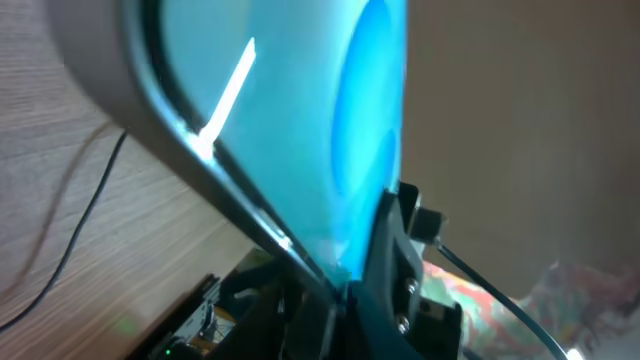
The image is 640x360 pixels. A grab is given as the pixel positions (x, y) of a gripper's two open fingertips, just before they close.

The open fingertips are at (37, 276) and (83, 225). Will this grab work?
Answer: No

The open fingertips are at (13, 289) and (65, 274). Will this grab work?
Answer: Yes

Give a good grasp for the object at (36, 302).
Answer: [[24, 274], [64, 271]]

